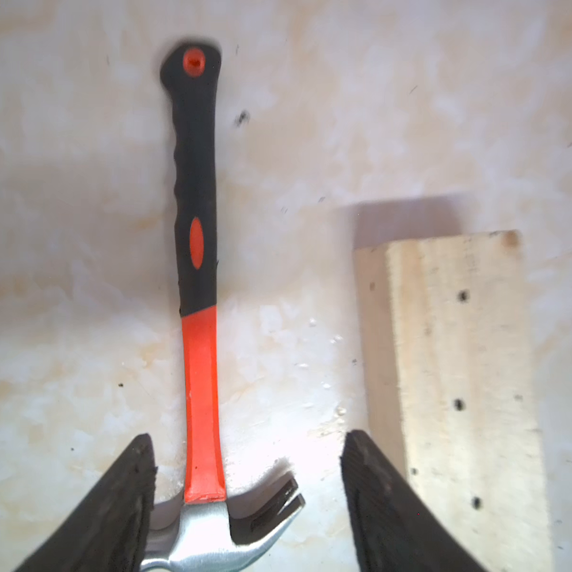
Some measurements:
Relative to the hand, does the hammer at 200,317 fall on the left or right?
left
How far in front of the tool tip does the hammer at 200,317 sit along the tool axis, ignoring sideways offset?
0.089 m
